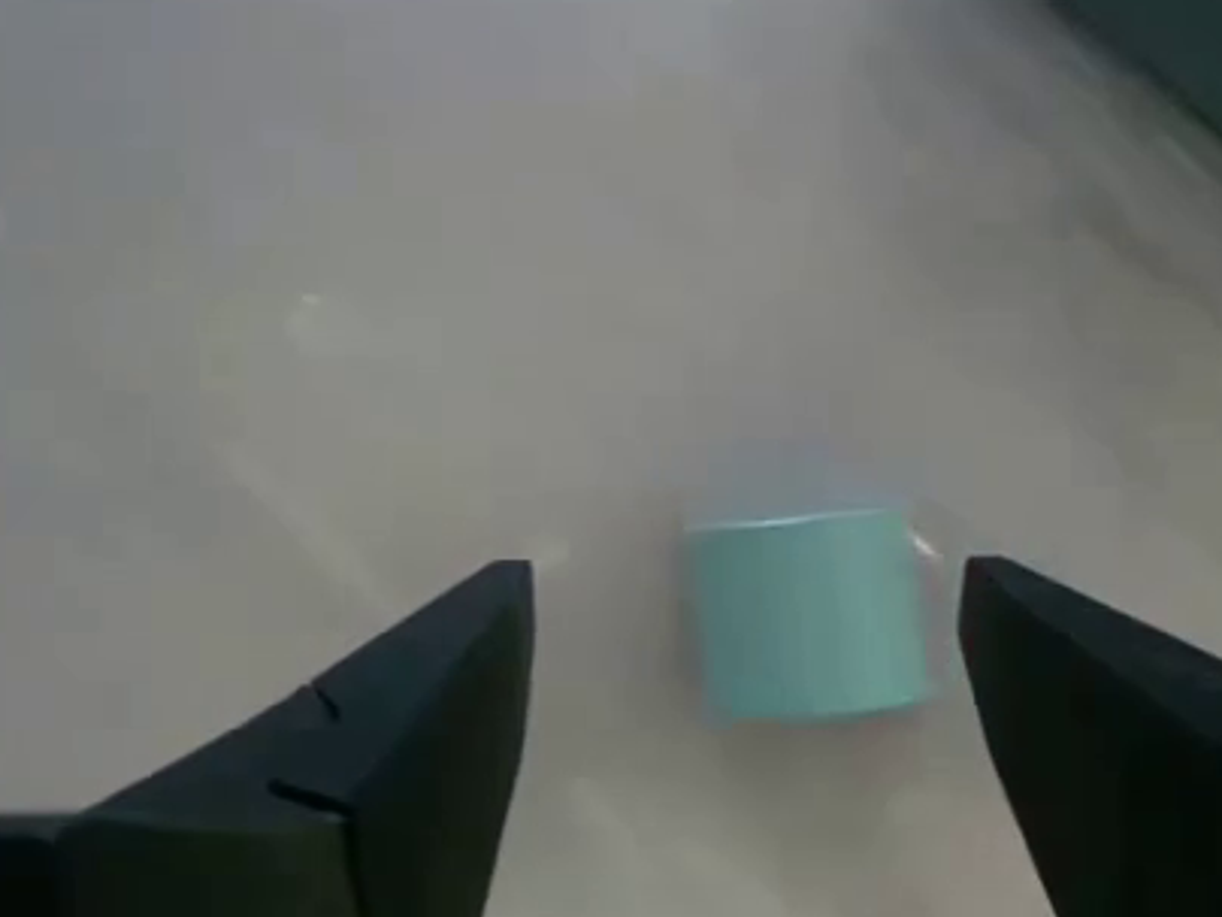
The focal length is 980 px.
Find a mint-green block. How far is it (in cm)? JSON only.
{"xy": [809, 576], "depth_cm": 15.7}
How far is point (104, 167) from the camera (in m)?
0.181
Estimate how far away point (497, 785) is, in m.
0.088
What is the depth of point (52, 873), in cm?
3.4
